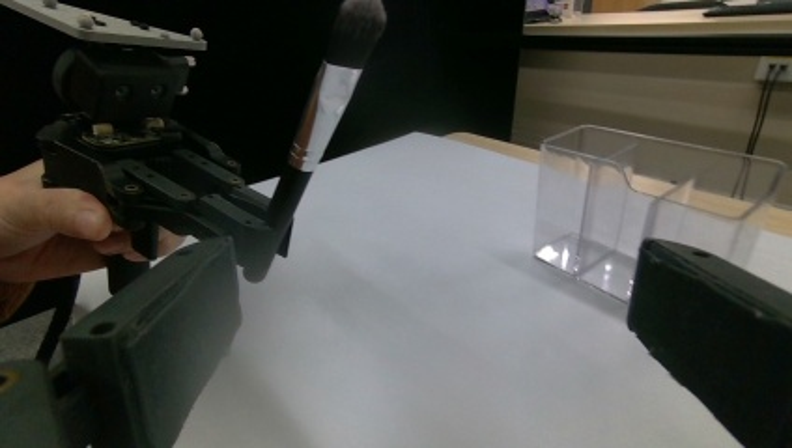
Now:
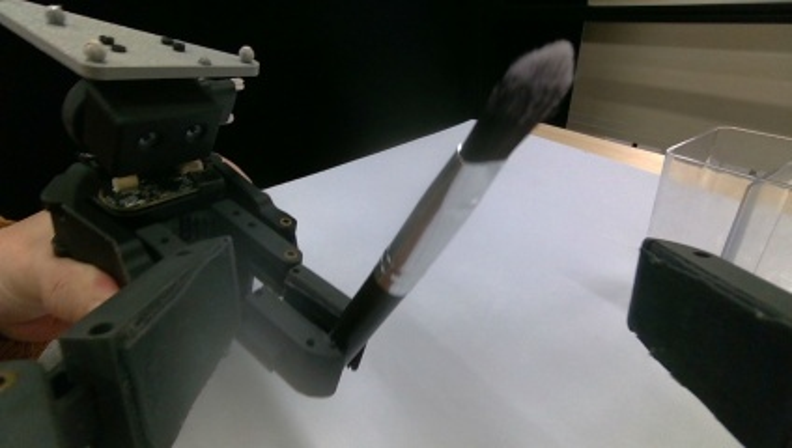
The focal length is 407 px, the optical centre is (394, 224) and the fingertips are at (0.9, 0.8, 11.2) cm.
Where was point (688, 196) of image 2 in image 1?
[559, 178]
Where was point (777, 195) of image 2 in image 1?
[609, 172]
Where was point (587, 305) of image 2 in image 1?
[494, 270]
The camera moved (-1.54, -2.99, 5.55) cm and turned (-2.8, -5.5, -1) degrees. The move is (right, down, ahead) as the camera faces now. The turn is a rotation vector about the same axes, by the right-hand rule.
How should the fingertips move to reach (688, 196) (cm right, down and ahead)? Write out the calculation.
Same point in image 1: (559, 178)
Lens distortion: small
Without the rotation = (559, 178) rotated by (2.8, 5.5, 1) degrees = (609, 159)
Disparity in x = 609 - 688 = -79 px
Pixels from centre = 609 - 394 = 215 px
Depth = (focal length × move right - pixels from centre × move ahead) / disparity = (407 × (-1.54) - 215 × 5.55) / (-79) = (-626.78 - 1193.25) / (-79) = -1820.03 / (-79) = 23.0 cm
Right of the camera ≈ 16.8 cm
Down from the camera ≈ -1.6 cm
From the fingertips = (right, down, depth) - fingertips = (16.8, -1.6, 23.0) - (0.9, 0.8, 11.2) = (15.9, -2.4, 11.8) cm
Would the fingertips close on that exact spot? no
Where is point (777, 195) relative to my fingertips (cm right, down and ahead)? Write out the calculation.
Same point in image 1: (609, 172)
Lens distortion: small
Without the rotation = (609, 172) rotated by (2.8, 5.5, 1) degrees = (665, 152)
Disparity in x = 665 - 777 = -112 px
Pixels from centre = 665 - 394 = 271 px
Depth = (focal length × move right - pixels from centre × move ahead) / disparity = (407 × (-1.54) - 271 × 5.55) / (-112) = (-626.78 - 1504.05) / (-112) = -2130.83 / (-112) = 19.0 cm
Right of the camera ≈ 18.1 cm
Down from the camera ≈ -1.4 cm
From the fingertips = (right, down, depth) - fingertips = (18.1, -1.4, 19.0) - (0.9, 0.8, 11.2) = (17.2, -2.2, 7.8) cm
Would the fingertips close on that exact spot? no
